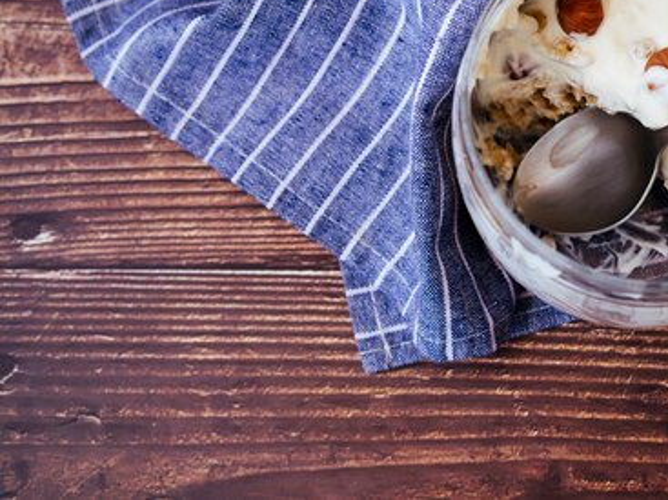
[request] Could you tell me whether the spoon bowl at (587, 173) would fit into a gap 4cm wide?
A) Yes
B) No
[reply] A
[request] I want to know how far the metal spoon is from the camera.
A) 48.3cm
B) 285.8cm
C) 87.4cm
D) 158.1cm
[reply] A
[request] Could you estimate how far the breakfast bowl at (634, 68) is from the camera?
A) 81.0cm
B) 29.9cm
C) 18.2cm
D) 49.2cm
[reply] D
